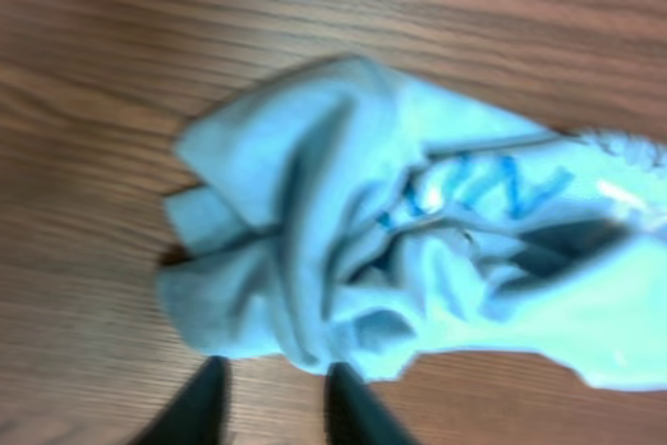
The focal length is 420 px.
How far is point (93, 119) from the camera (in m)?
0.157
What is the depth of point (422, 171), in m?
0.168
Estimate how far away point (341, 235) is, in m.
0.163
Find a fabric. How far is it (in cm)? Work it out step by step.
Pixel: (404, 225)
Edges: (422, 352), (431, 84)
Size in the image = sqrt((431 - 422)^2 + (352 - 84)^2) = 268 px
True size: about 11.0 cm
Distance from the camera = focal length * true size / size in the image = 420 * 11.0 / 268 = 17.2 cm
